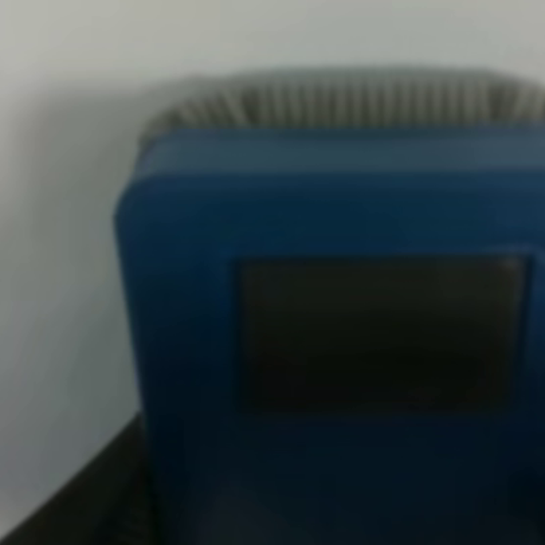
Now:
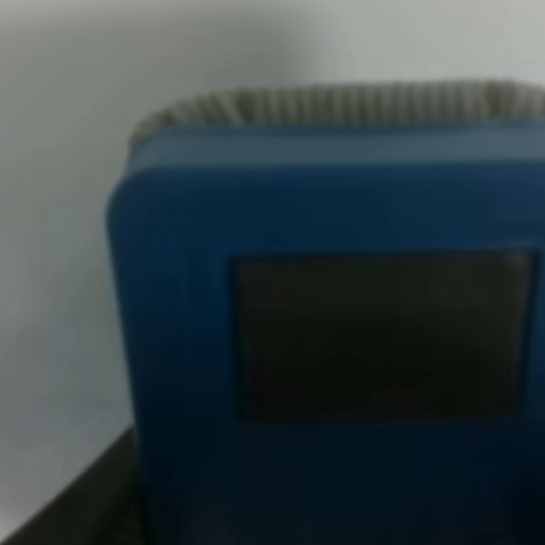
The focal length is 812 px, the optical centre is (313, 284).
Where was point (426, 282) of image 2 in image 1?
moved
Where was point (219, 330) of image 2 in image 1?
moved
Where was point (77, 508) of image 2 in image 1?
on the gripper
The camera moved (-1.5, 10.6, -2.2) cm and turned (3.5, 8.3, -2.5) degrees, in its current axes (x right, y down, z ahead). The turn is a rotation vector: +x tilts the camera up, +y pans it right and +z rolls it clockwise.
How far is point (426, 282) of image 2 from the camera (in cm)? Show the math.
Match in image 1: it moved, so can't triangulate
Depth ≈ 8.3 cm
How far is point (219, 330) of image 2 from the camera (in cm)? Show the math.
Match in image 1: it moved, so can't triangulate
Depth ≈ 8.4 cm
